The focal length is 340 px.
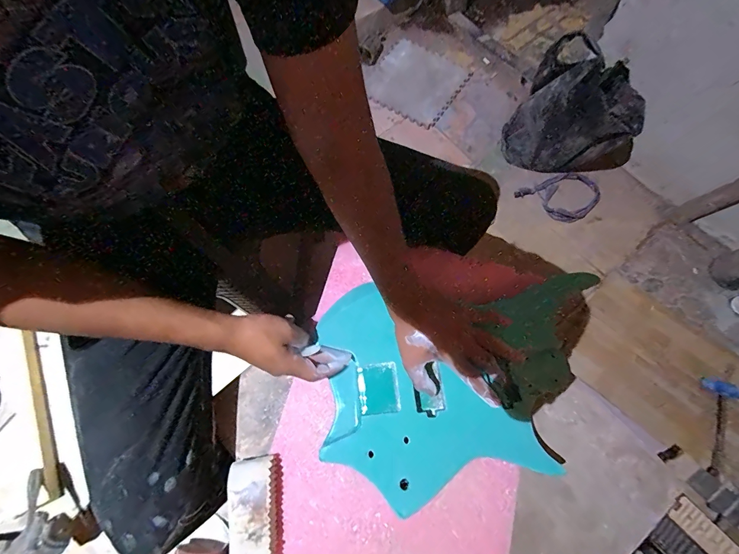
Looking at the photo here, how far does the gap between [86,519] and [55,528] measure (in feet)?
0.433

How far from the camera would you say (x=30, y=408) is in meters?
0.900

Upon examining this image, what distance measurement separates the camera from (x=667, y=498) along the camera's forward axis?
444 mm

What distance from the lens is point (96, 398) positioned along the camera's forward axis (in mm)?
393

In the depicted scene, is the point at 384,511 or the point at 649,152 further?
the point at 649,152

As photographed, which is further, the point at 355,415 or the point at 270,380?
the point at 270,380

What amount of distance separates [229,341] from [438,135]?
39.44 inches

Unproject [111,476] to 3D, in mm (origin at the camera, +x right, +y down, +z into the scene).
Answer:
(-280, 216, 378)

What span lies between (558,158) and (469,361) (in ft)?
2.623

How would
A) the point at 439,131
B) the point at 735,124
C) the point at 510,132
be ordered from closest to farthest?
1. the point at 735,124
2. the point at 510,132
3. the point at 439,131

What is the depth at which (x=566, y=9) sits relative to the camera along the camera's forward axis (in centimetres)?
120.3

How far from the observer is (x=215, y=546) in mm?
784

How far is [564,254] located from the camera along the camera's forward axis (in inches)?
38.92

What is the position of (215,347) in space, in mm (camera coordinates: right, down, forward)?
(-183, 84, 409)

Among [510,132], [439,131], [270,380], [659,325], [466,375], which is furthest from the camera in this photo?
[439,131]

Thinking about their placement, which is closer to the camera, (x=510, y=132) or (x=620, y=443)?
(x=620, y=443)

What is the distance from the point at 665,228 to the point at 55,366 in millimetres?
1758

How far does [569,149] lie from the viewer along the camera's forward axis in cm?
92.5

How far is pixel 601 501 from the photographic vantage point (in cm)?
45.1

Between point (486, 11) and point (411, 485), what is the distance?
1.604 m

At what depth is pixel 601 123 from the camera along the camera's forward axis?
829 mm

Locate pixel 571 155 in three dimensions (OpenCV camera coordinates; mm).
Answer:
(556, -333, 934)

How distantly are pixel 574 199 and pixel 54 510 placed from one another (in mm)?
1547
